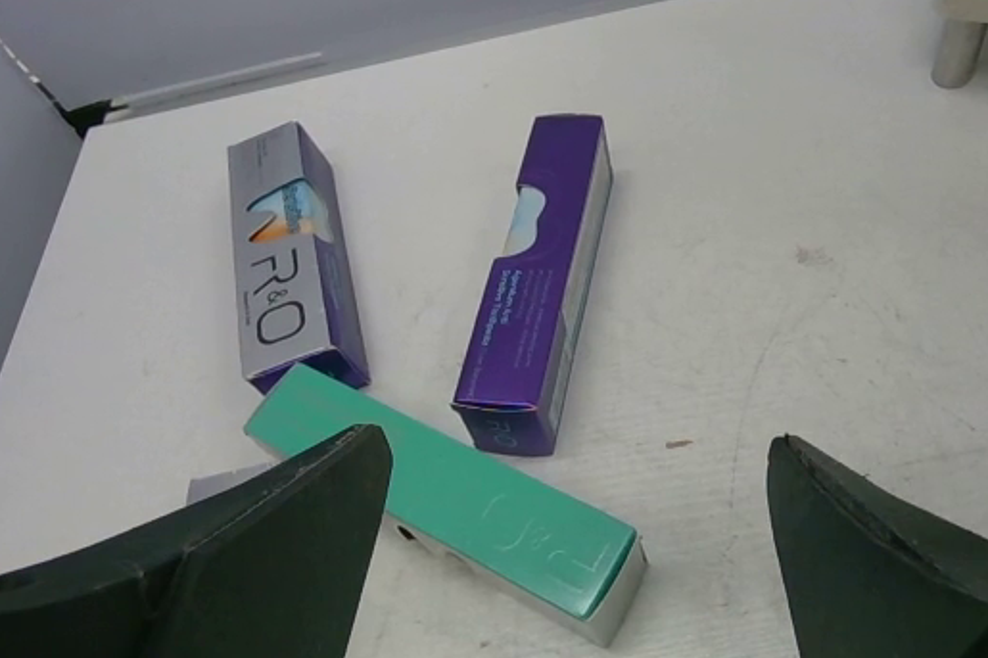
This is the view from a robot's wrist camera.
Q: Which lateral direction should the end effector move to line up with the teal toothpaste seen at [451, 509]?
A: left
Q: Going from the teal toothpaste seen at [451, 509] to the purple carton seen at [538, 279], what are the camera-frame left/right, up/down and forward/back distances? (in millimetres) Use signs: + is right and up and forward.
A: 29, 98, 60
